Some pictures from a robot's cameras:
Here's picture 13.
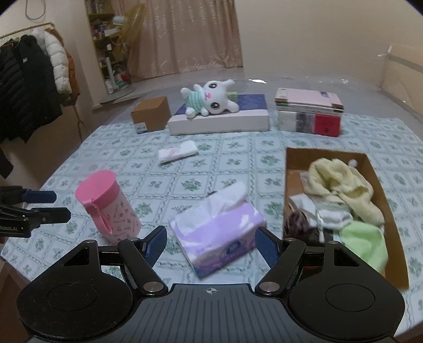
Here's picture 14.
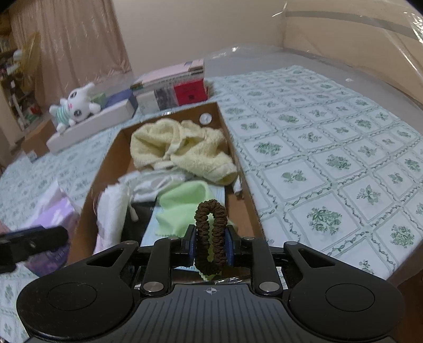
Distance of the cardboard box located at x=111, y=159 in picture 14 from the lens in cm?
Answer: Approximately 32.5 centimeters
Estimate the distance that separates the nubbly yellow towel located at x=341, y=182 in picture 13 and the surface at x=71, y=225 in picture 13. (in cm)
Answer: Approximately 65.3 centimeters
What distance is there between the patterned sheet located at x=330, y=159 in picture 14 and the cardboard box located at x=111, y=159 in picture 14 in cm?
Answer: Approximately 39.7 centimeters
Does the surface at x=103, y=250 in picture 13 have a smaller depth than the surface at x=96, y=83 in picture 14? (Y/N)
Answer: Y
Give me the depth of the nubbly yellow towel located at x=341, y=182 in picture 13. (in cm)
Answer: Approximately 33.4 centimeters
